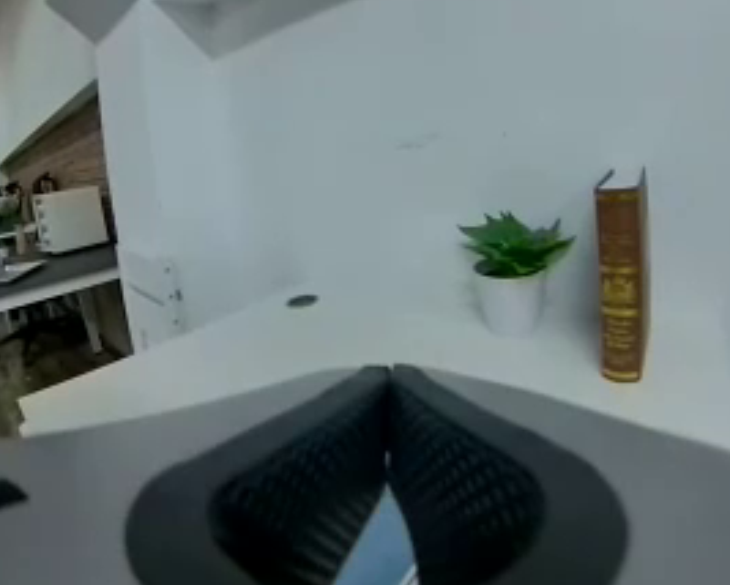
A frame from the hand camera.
Comparing how far the spot at pixel (107, 419) and the spot at pixel (438, 252) are from the camera, the farther is the spot at pixel (438, 252).
Judging by eye, the spot at pixel (411, 255) is 732 mm from the camera.
Seen from the camera, the spot at pixel (252, 236) lies at a depth of 1007 mm.
The estimated depth of the spot at pixel (280, 211) from the camera is 914 mm.
From the lens, the spot at pixel (583, 80) is about 448 mm away.
The straight-line distance between the spot at pixel (438, 252) and the spot at pixel (373, 121) is 257 mm.
The spot at pixel (373, 121) appears at a camera distance of 674 mm.
From the spot at pixel (411, 255) to the spot at pixel (280, 211) it is 348 mm.
